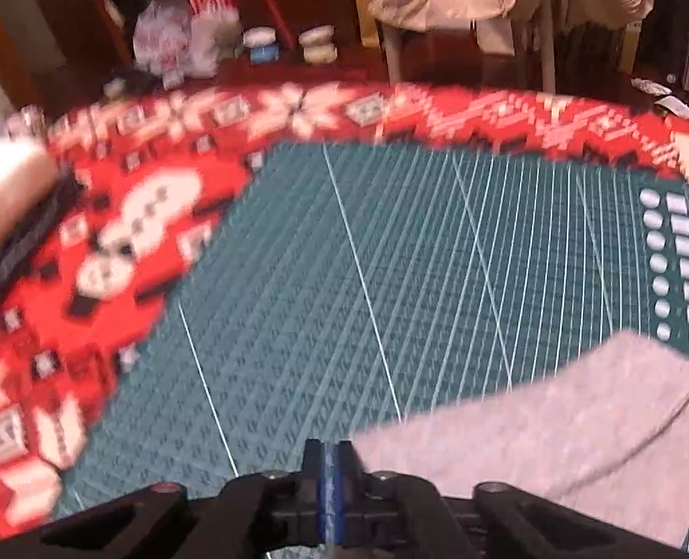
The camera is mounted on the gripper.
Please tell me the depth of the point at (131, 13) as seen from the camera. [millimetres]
About 1836 millimetres.
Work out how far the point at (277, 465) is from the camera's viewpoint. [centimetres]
About 20 centimetres.
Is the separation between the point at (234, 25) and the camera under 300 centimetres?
Yes.
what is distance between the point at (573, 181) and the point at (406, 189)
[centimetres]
About 10 centimetres.
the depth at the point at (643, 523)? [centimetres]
About 12 centimetres.
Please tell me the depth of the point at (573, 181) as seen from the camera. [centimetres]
About 28 centimetres.
